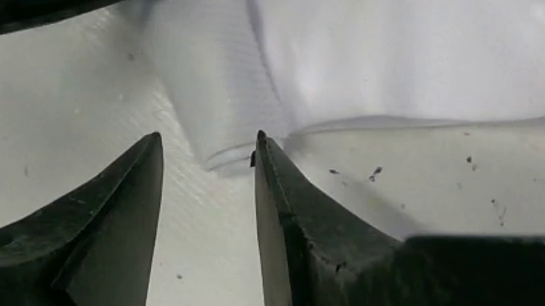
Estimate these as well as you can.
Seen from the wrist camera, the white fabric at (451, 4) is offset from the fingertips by 87 mm right.
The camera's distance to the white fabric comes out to 188 mm.
